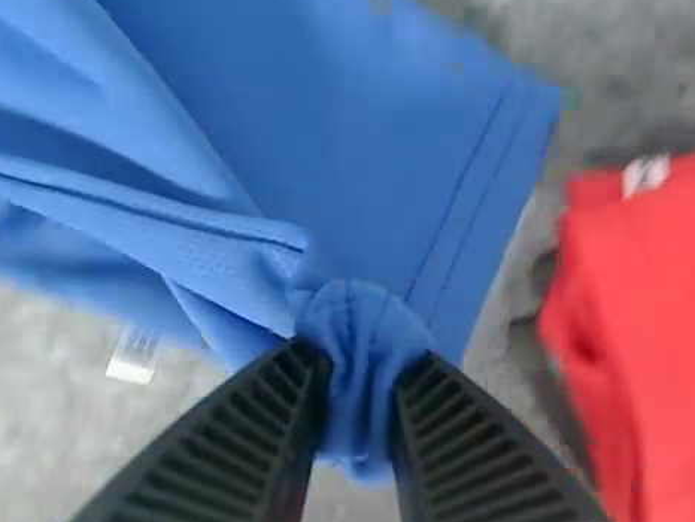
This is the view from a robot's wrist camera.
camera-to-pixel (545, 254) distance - 22 cm
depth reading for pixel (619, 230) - 16 cm
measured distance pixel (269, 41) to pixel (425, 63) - 4 cm
